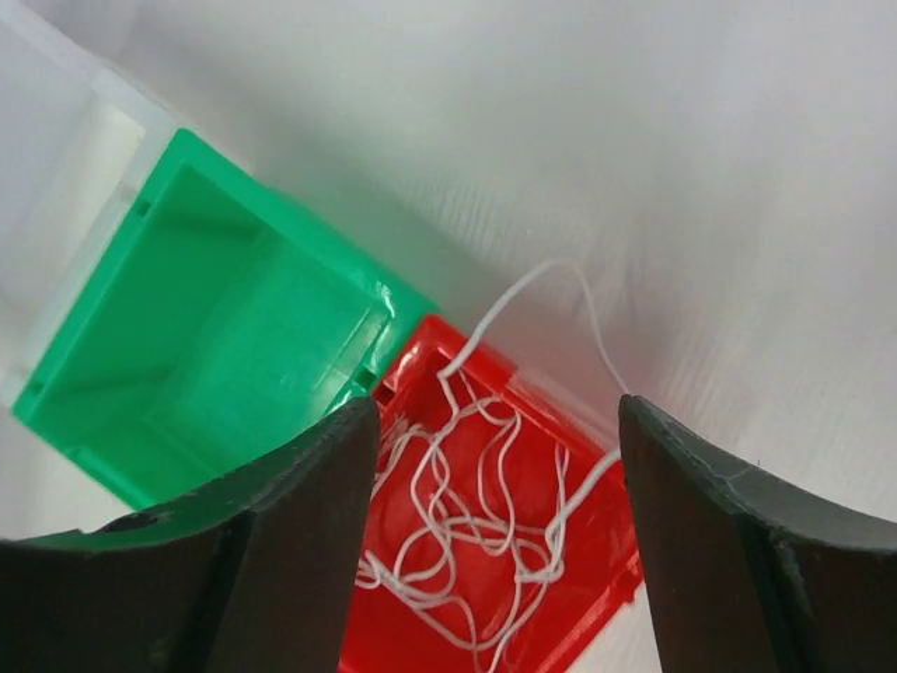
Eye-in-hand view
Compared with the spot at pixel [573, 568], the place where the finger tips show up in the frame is higher.
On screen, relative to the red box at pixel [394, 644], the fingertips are higher.
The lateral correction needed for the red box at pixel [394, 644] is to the left.
